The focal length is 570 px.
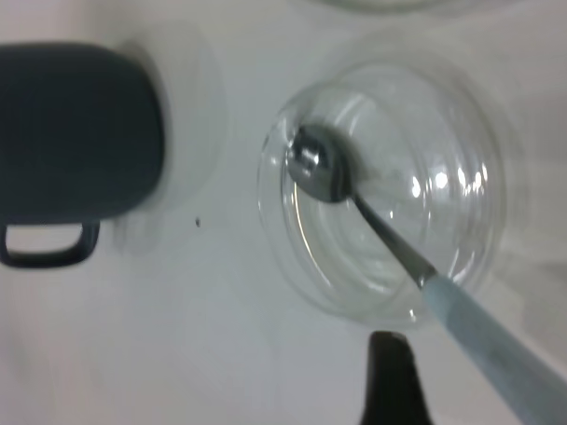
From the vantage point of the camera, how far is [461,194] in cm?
16.9

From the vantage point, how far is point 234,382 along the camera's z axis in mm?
274

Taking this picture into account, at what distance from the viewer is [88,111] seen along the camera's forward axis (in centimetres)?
26.2

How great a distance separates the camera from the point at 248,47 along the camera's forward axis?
23.3 centimetres

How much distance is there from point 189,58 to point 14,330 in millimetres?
409

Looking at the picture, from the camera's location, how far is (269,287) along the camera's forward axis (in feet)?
0.801

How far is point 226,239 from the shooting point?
26.4 centimetres

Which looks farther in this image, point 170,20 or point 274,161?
point 170,20

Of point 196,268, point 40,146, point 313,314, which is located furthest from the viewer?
point 196,268

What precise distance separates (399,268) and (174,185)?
0.470 ft

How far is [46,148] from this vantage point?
251mm

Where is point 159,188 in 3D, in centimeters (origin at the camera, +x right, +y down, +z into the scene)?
(-6.7, -1.3, 30.5)

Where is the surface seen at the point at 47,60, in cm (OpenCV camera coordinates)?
(-10.7, -6.9, 25.9)

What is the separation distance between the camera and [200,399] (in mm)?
302

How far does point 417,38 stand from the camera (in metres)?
0.173

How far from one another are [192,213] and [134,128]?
5.0 cm

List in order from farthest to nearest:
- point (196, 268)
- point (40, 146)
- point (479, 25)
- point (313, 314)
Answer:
point (196, 268) → point (40, 146) → point (313, 314) → point (479, 25)

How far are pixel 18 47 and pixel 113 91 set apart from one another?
0.147 ft

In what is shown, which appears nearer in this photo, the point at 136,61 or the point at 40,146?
the point at 40,146

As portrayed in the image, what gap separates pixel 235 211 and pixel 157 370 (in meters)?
0.135

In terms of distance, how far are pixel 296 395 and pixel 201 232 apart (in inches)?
3.55

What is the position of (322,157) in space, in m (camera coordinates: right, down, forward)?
(0.013, -0.019, 0.196)

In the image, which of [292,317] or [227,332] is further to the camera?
[227,332]
